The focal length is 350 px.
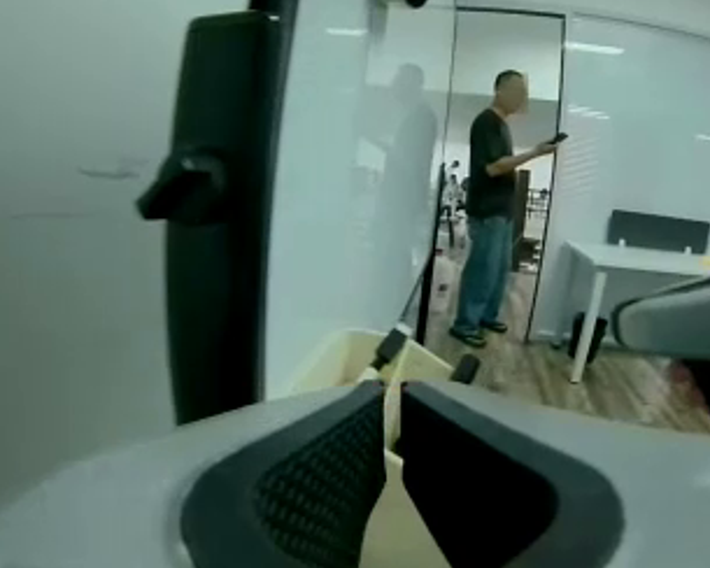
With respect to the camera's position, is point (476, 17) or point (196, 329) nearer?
point (196, 329)

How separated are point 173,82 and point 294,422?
766mm

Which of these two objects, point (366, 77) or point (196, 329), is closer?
point (196, 329)

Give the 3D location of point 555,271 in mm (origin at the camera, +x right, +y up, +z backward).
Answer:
(1384, 50, -2222)

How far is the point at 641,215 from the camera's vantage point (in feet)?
6.30

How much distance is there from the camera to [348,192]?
0.24m

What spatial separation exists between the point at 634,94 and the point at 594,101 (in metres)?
0.31

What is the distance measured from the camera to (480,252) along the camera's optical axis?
213.0cm

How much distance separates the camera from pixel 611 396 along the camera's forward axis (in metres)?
1.76

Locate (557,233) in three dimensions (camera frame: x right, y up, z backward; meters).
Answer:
(1.378, 0.304, -2.147)

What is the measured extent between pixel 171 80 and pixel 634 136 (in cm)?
262.6

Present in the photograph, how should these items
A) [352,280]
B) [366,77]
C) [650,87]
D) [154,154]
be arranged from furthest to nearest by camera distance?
[650,87]
[154,154]
[352,280]
[366,77]

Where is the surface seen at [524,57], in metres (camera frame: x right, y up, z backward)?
(1.206, 1.593, -1.981)

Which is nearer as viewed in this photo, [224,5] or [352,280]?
[352,280]

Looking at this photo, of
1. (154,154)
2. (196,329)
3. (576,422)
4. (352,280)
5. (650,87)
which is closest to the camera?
(576,422)

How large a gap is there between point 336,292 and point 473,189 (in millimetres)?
1988

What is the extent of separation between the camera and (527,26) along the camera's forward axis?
6.177 feet

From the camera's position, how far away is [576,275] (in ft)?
6.96

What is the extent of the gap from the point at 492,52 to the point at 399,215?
7.913 ft

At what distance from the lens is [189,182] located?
99 millimetres

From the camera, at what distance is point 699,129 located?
1621mm

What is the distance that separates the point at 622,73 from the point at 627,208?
95.1cm

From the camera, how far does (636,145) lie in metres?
1.81
